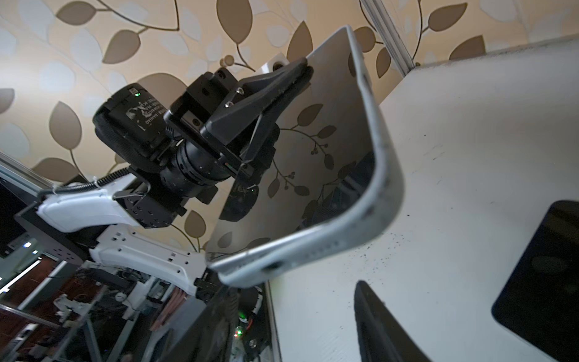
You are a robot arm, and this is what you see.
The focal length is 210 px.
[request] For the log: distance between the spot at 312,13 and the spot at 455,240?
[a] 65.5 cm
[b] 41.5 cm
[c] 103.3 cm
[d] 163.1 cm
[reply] a
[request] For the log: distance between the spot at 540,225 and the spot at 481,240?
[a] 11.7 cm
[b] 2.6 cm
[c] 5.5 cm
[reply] c
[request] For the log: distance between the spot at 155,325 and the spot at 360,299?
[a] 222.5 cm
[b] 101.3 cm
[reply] b
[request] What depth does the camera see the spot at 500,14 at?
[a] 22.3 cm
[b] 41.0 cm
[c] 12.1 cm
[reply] b
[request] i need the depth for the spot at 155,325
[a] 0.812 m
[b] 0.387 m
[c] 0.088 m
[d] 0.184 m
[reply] a
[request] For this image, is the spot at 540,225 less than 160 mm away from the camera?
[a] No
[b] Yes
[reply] a
